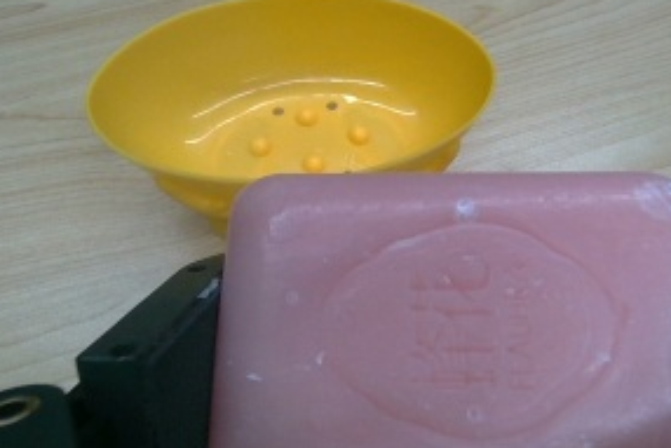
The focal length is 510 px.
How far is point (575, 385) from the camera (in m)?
0.07
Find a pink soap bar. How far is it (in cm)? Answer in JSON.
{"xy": [470, 362], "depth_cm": 7.2}
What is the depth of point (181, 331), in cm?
6.8
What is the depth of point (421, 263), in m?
0.07
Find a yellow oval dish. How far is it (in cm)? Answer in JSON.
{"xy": [287, 80], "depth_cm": 19.4}
